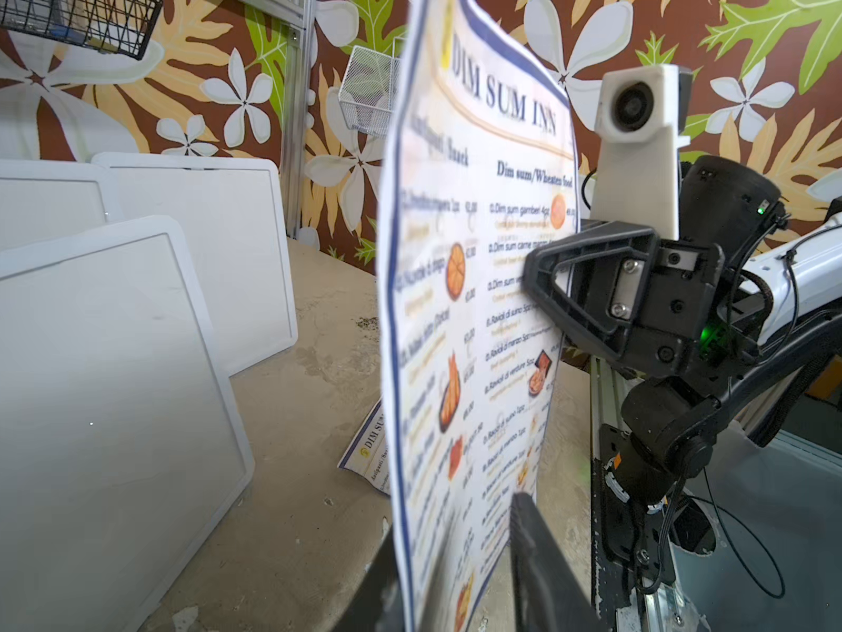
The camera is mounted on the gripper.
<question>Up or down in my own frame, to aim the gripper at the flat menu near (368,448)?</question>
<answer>down</answer>
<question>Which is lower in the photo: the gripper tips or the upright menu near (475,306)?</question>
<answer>the gripper tips</answer>
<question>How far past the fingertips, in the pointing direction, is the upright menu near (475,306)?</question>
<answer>roughly 3.0cm</answer>
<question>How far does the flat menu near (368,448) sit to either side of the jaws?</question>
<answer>left: 10.9cm</answer>
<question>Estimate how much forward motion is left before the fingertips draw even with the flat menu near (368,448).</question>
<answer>roughly 21.6cm</answer>
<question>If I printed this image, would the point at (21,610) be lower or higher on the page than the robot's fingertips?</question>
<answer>lower</answer>
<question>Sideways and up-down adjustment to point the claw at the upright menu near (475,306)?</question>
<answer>right: 0.2cm, then up: 4.3cm</answer>
